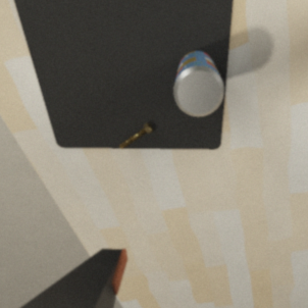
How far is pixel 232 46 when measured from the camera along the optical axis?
1.164ft

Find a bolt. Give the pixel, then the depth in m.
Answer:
(137, 136), 0.428 m

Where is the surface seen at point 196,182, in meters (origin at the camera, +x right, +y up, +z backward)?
(0.083, -0.055, -0.473)

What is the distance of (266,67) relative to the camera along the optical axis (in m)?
0.360

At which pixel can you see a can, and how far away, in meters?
(198, 84), 0.254 meters

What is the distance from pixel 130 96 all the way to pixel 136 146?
8.9 centimetres

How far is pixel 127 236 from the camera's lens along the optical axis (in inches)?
22.28

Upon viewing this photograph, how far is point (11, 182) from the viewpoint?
53.40 inches

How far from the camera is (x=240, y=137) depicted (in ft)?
1.370

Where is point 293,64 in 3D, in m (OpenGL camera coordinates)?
(0.208, 0.133, -0.353)

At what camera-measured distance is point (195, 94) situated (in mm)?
259

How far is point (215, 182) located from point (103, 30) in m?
0.313

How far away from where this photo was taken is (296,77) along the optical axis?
1.180 feet

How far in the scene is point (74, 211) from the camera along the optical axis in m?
0.548
